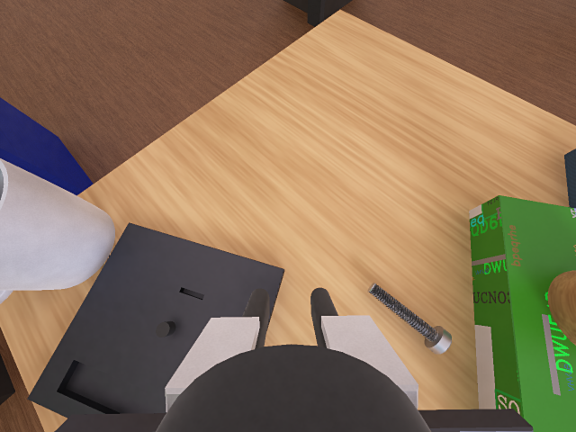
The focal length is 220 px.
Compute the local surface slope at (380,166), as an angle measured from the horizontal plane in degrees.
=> 0
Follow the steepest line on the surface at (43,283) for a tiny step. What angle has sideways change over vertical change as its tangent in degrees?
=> 3
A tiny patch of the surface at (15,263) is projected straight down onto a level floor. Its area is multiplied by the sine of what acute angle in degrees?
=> 1
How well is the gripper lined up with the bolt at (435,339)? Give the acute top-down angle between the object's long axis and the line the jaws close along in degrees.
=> 41
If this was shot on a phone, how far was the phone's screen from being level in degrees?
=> 21
